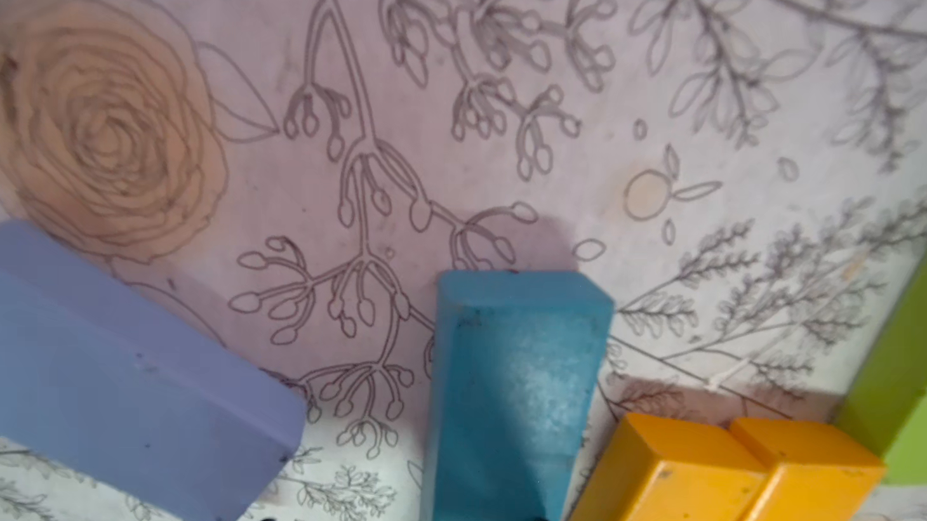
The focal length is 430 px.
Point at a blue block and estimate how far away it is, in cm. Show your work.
Pixel: (40, 350)
Opposite edges: (67, 464), (144, 298)
Size in the image = √((144 − 67)² + (464 − 298)²) = 183 px
Real size ≈ 3.1 cm
Depth = focal length × real size ÷ size in the image = 430 × 3.1 ÷ 183 = 7.3 cm
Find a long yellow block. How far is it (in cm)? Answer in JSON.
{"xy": [675, 482], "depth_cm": 9.0}
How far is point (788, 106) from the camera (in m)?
0.074
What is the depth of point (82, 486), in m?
0.094
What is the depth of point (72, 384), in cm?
7.0
